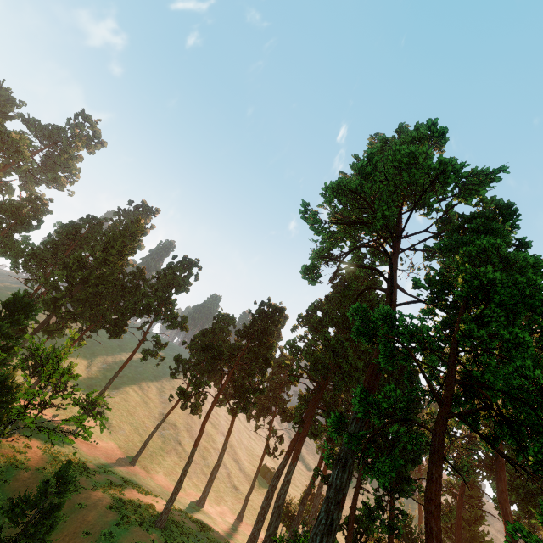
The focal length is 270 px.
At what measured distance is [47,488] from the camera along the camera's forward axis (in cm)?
1345

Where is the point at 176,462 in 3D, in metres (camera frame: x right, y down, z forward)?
(-15.27, 30.61, 43.44)

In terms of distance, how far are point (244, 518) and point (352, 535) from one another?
2470 cm

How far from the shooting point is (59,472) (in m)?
13.8

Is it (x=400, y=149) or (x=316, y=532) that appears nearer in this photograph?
(x=316, y=532)

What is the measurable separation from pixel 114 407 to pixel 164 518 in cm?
3245

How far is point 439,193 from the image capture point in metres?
27.6

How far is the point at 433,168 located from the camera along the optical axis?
71.5ft

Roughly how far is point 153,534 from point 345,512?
198ft

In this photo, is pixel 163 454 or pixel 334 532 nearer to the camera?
pixel 334 532

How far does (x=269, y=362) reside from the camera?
1275 inches

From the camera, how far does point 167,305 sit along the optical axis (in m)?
50.0

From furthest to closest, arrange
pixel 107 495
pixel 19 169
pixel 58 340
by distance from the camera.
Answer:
pixel 58 340 → pixel 19 169 → pixel 107 495

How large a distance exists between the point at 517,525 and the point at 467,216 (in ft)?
60.5

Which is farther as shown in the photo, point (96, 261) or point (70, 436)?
point (96, 261)

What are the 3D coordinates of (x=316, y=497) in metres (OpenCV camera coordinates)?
(6.43, 32.01, 38.44)

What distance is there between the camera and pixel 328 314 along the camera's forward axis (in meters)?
33.6

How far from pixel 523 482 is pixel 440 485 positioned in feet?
103

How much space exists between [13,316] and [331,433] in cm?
2878

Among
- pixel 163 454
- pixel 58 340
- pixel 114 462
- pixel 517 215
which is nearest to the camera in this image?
pixel 517 215

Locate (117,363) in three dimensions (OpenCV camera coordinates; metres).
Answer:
(-39.74, 23.76, 70.06)

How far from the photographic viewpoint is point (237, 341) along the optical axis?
146 ft

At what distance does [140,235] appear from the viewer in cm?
5506
